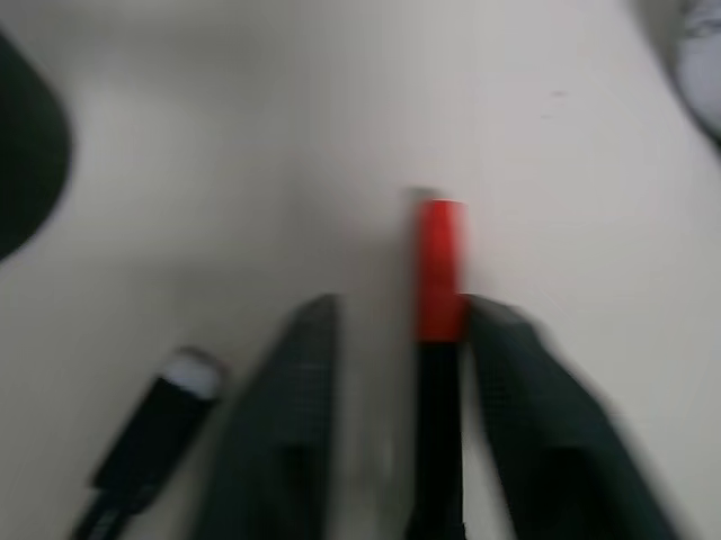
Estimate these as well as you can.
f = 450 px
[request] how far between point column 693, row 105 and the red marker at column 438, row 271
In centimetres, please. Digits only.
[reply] 9
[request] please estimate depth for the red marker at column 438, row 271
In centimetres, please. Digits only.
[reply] 10
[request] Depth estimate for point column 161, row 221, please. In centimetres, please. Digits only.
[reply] 10
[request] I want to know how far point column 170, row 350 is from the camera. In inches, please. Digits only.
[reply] 4
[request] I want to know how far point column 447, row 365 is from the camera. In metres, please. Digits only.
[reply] 0.10
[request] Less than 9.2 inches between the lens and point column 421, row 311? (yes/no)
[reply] Yes.
